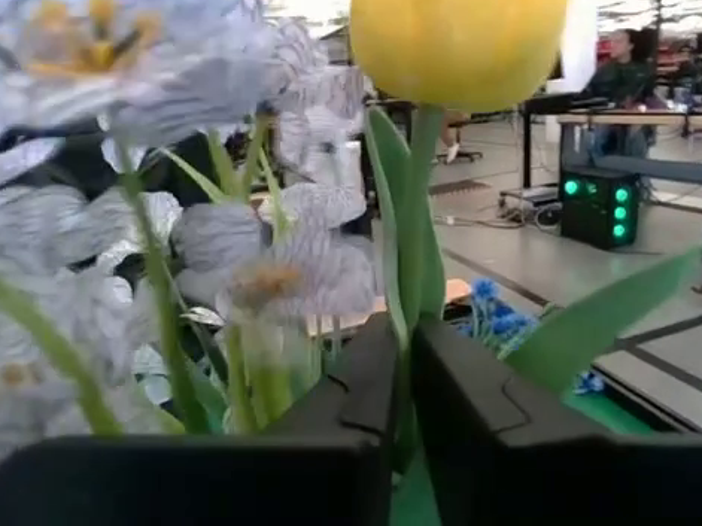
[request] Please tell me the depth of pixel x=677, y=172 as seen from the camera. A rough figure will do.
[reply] The camera sees pixel x=677, y=172 at a depth of 292 cm.
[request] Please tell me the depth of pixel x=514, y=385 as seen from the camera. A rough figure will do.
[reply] The camera sees pixel x=514, y=385 at a depth of 7 cm.
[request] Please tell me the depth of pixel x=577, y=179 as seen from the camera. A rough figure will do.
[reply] The camera sees pixel x=577, y=179 at a depth of 339 cm.
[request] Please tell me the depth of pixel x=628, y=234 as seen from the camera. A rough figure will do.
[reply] The camera sees pixel x=628, y=234 at a depth of 323 cm.
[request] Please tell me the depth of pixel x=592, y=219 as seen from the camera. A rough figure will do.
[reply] The camera sees pixel x=592, y=219 at a depth of 333 cm.
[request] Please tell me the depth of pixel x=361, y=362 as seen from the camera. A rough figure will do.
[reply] The camera sees pixel x=361, y=362 at a depth of 8 cm.
